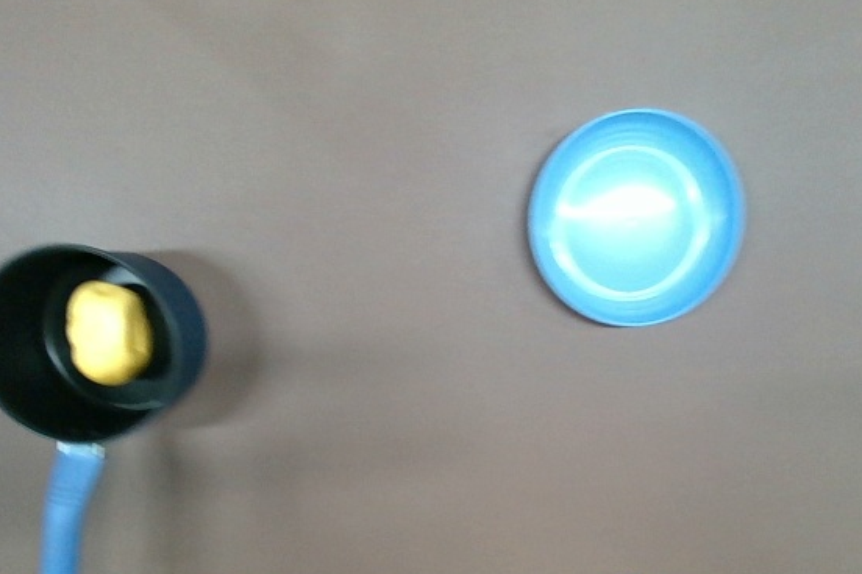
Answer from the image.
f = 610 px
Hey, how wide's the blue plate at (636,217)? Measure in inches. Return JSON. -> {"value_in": 7.9}
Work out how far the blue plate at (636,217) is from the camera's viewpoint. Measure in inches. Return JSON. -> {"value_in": 22.5}
